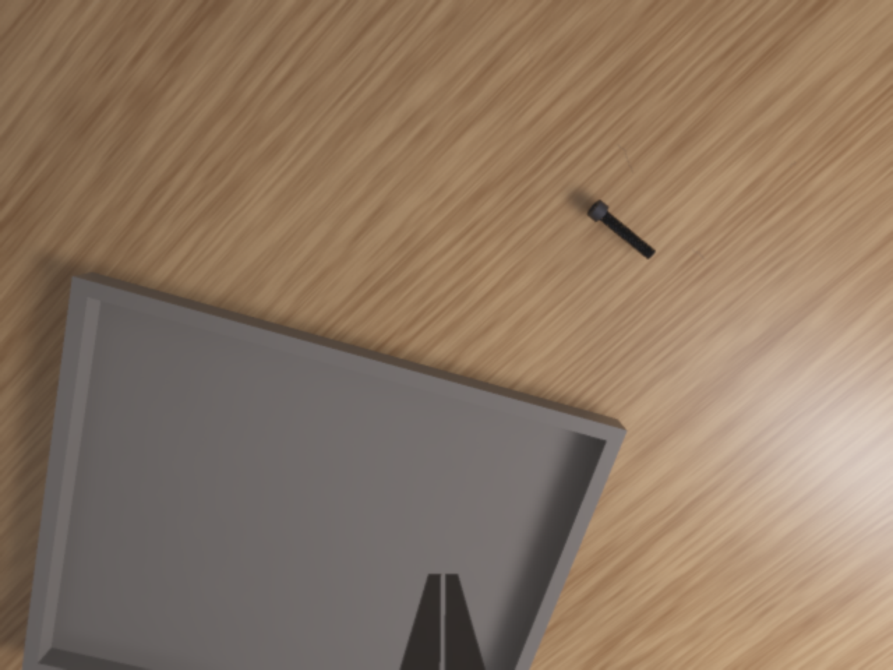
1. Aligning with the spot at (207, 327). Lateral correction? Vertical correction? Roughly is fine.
Left: 9 cm; up: 3 cm.
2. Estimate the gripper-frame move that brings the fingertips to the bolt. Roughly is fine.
Right: 7 cm; up: 7 cm; forward: 12 cm.
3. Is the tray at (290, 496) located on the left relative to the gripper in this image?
Yes.
